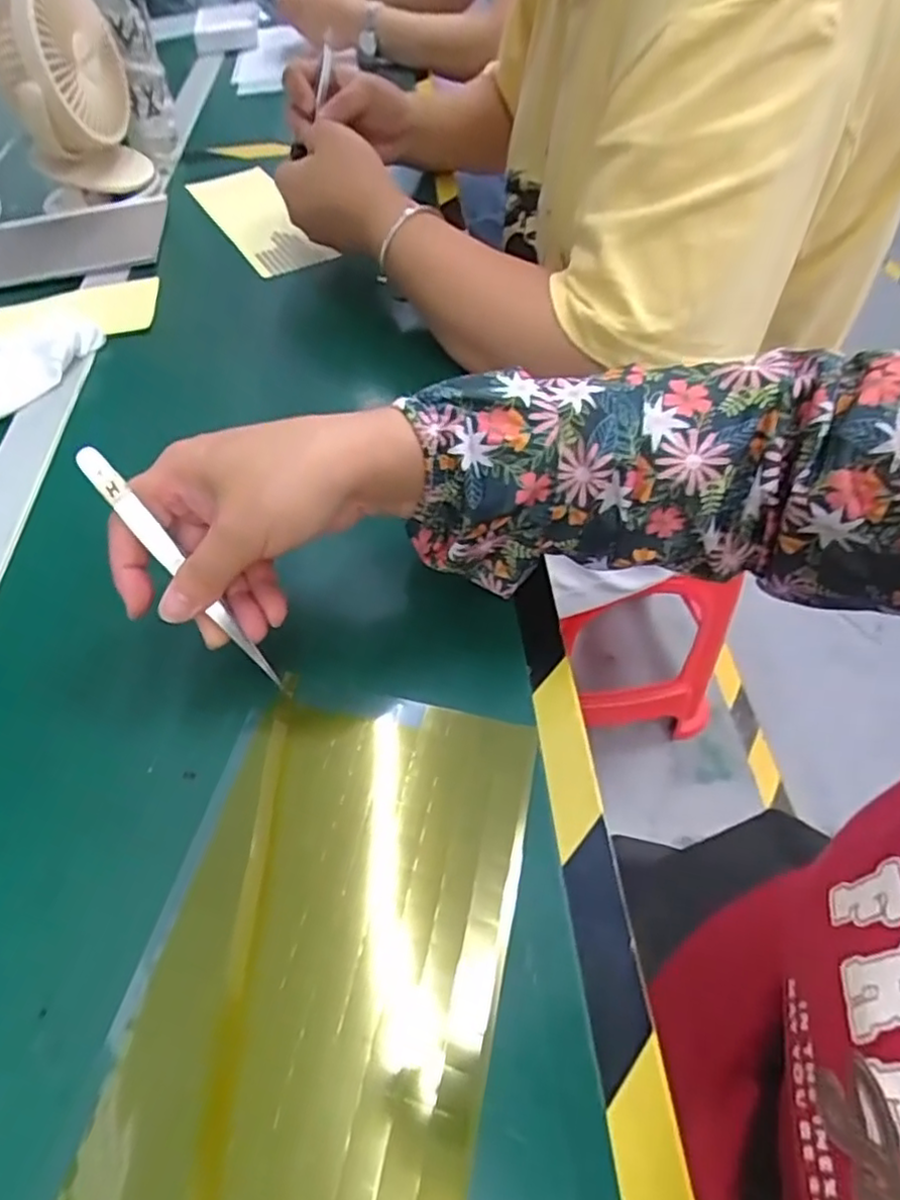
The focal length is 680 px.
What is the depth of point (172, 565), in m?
0.29
